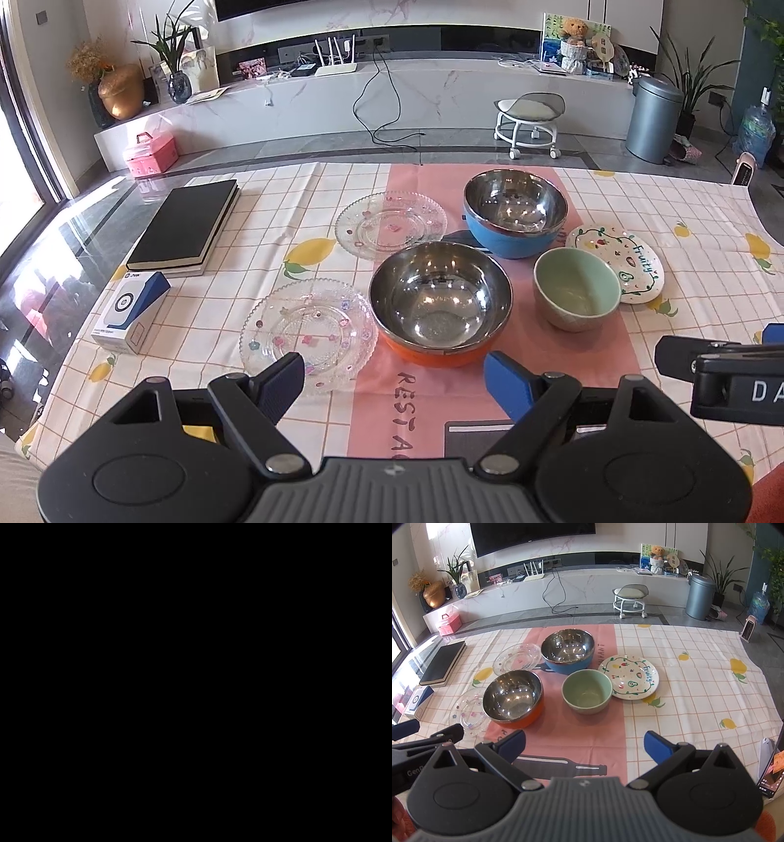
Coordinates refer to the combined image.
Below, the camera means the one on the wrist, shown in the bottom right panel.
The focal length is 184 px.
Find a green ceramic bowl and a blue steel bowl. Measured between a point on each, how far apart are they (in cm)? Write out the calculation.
Green ceramic bowl: pixel (587, 691), depth ≈ 40.2 cm
Blue steel bowl: pixel (567, 650), depth ≈ 45.4 cm
Difference in the image plane ≈ 11.1 cm
Depth difference = 45.4 - 40.2 = 5.2 cm
Straight-line distance = √(difference in the image plane² + depth difference²) = √(11.1² + 5.2²) = 12.3 cm
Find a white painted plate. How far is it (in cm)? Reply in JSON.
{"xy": [628, 676], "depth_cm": 43.3}
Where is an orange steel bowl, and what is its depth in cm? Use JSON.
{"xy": [513, 696], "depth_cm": 37.7}
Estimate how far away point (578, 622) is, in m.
1.427
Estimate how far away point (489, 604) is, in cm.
160.5
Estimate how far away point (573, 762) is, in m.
0.313
